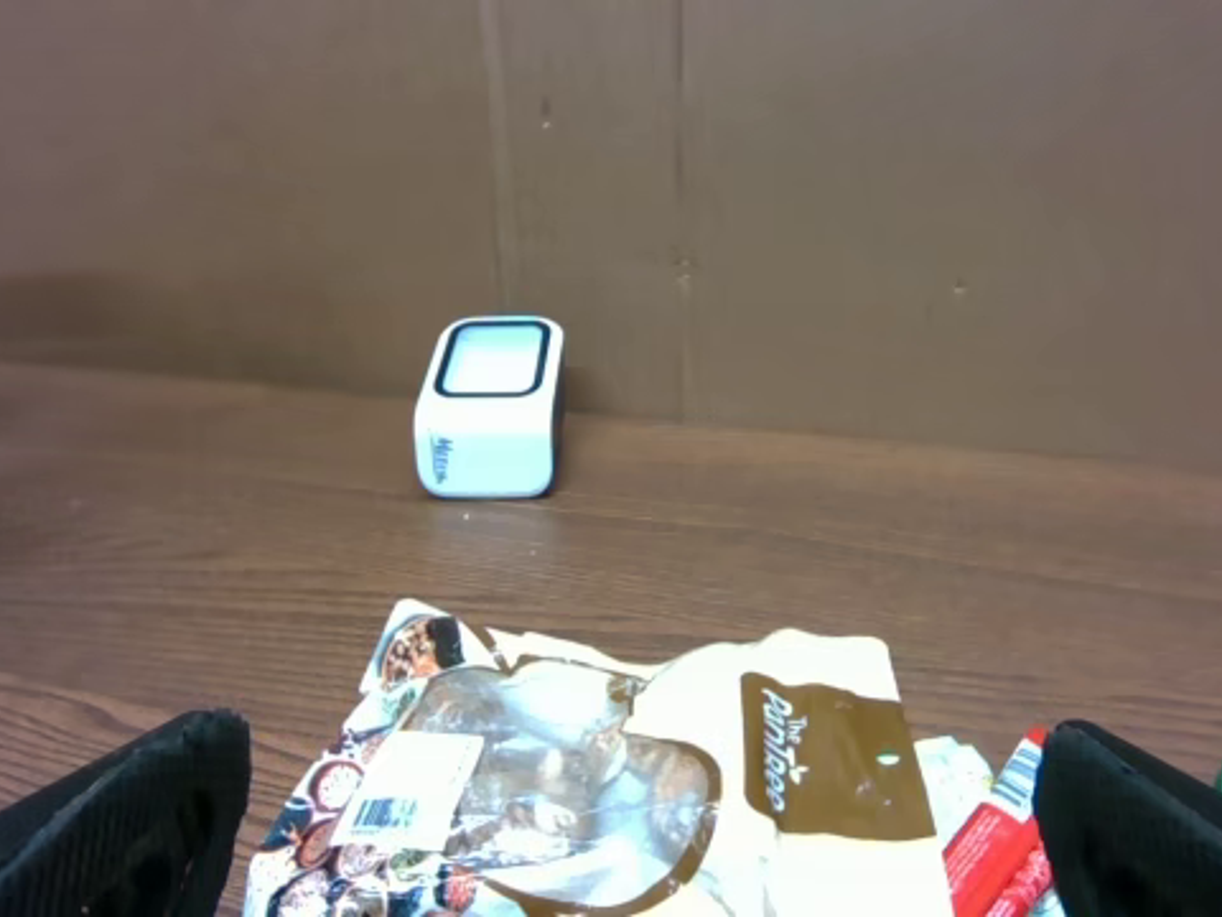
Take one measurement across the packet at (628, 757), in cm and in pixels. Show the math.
Actual size ≈ 21.9 cm
Endpoints: (322, 757), (915, 757)
Size in the image = 915 - 322 = 593 px
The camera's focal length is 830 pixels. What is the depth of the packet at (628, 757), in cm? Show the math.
Distance = focal length × actual size / size in the image = 830 × 21.9 / 593 = 30.7 cm
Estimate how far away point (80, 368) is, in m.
0.842
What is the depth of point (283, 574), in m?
0.469
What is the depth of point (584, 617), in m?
0.425
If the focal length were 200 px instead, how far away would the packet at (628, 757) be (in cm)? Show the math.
Distance = focal length × actual size / size in the image = 200 × 21.9 / 593 = 7.4 cm
